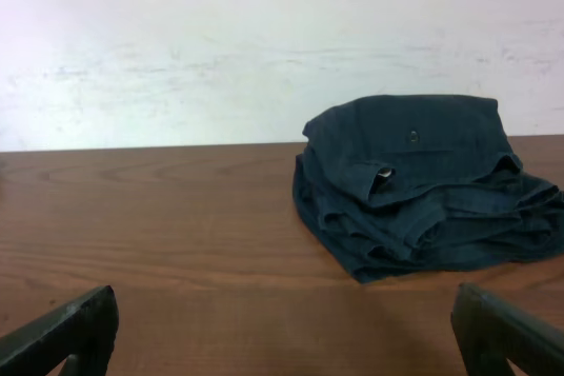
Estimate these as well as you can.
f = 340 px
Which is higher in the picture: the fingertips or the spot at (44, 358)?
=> The fingertips.
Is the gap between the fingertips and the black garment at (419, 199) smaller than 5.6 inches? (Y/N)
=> N.
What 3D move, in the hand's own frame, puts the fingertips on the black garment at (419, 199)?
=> 5.1 inches right; 2.9 inches down; 8.7 inches forward.
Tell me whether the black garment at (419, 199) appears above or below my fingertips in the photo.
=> Above.
